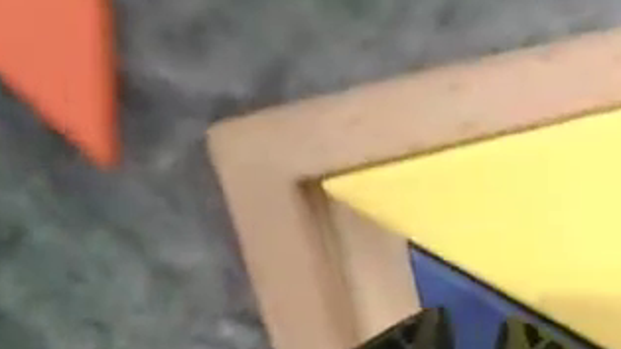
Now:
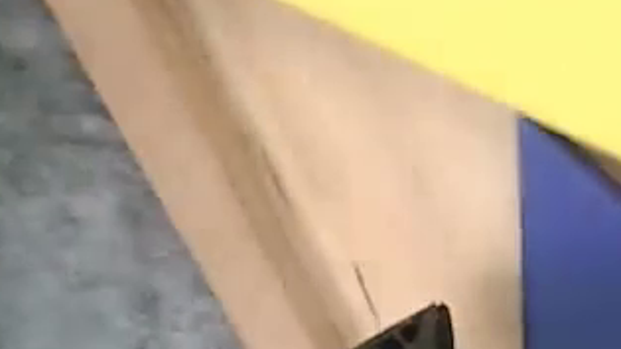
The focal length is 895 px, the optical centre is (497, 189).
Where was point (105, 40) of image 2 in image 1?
[274, 273]
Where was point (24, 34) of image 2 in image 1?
[188, 255]
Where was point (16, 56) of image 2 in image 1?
[176, 272]
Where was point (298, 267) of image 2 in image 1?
out of view
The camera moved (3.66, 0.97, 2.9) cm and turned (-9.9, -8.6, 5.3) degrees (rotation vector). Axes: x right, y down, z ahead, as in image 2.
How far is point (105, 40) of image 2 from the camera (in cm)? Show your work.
Match in image 1: (274, 273)
Lens distortion: small
With the camera's turn undone = (274, 273) rotated by (9.9, 8.6, -5.3) degrees = (414, 131)
Disparity in x = 414 − 105 = 309 px
Pixels from centre = 414 − 497 = -83 px
Depth = (focal length × move right − pixels from centre × move ahead) ÷ disparity = (895 × 3.66 − (-83) × 2.9) ÷ 309 = (3275.7 − (-240.7)) ÷ 309 = 3516.4 ÷ 309 = 11.4 cm
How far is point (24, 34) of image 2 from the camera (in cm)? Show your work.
Match in image 1: (188, 255)
Lens distortion: small
With the camera's turn undone = (188, 255) rotated by (9.9, 8.6, -5.3) degrees = (332, 121)
Disparity in x = 332 − 24 = 308 px
Pixels from centre = 332 − 497 = -165 px
Depth = (focal length × move right − pixels from centre × move ahead) ÷ disparity = (895 × 3.66 − (-165) × 2.9) ÷ 308 = (3275.7 − (-478.5)) ÷ 308 = 3754.2 ÷ 308 = 12.2 cm
